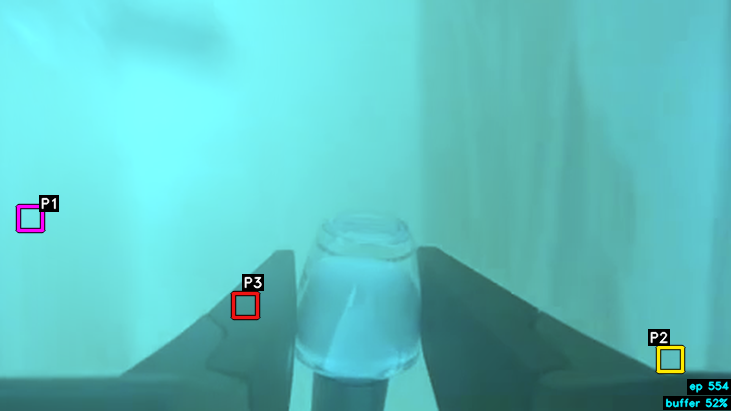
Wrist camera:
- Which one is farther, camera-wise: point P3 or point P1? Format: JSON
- {"result": "point P1"}
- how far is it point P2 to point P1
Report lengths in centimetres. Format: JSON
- {"result_cm": 21.2}
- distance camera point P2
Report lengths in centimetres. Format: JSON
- {"result_cm": 17.7}
